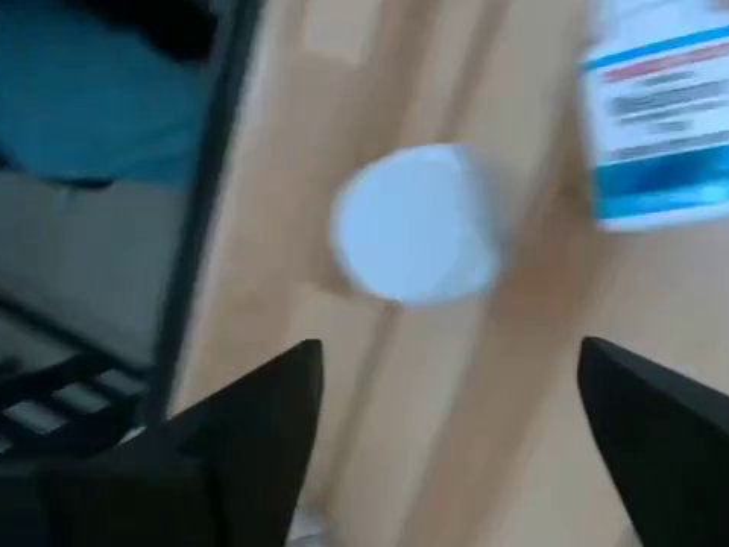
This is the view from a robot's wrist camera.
Q1. Please tell me the depth of the point at <659, 482> as seen from the camera. Use a full sentence.
A1. Along the camera's viewing axis, the point at <659, 482> is 7.3cm out.

Q2. Please tell me the depth of the point at <196, 304> as seen from the camera. Use a full sentence.
A2. Along the camera's viewing axis, the point at <196, 304> is 26.4cm out.

Q3. Please tell me the depth of the point at <579, 289> as seen from the camera. Use a full sentence.
A3. Along the camera's viewing axis, the point at <579, 289> is 19.2cm out.

